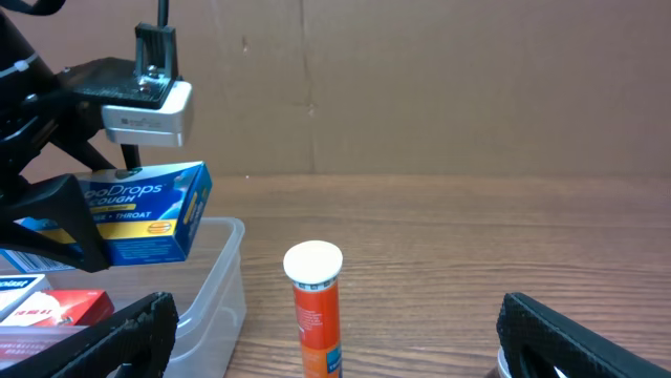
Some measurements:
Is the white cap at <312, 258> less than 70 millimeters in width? Yes.
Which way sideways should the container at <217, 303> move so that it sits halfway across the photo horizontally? right
